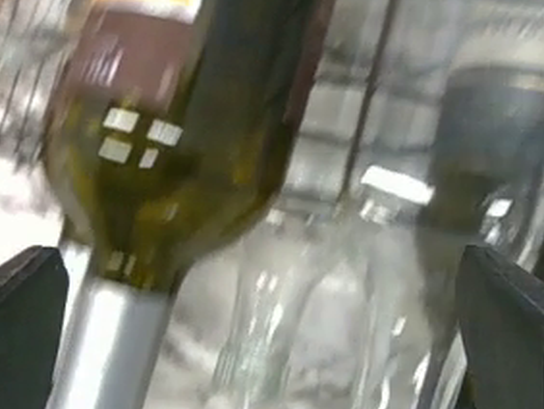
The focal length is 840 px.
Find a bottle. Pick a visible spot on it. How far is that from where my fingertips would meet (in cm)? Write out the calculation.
Where the fingertips would meet: at (264, 264), depth ~ 14.9 cm
Bottle: at (184, 85), depth ~ 23.3 cm
Ahead = object depth - fingertip depth = 23.3 - 14.9 = 8.4 cm
Right of the fingertips ~ -2.5 cm
Down from the fingertips ~ -3.9 cm
Distance = sqrt(ahead**2 + right**2 + down**2) = sqrt(8.4**2 + (-2.5)**2 + (-3.9)**2) = 9.6 cm
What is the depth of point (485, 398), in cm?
12.9
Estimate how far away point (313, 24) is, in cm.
25.7
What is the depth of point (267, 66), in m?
0.245
